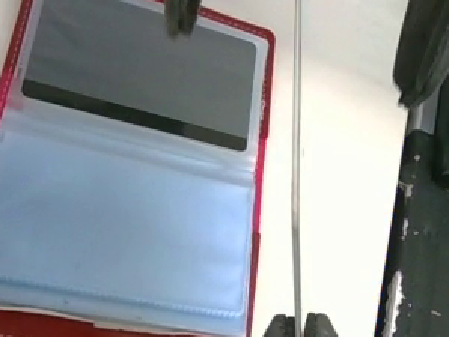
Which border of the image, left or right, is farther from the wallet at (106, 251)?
right
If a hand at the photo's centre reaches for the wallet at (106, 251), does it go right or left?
left
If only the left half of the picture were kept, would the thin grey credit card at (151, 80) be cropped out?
no
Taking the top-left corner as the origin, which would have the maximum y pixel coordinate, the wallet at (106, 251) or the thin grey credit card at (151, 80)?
the wallet
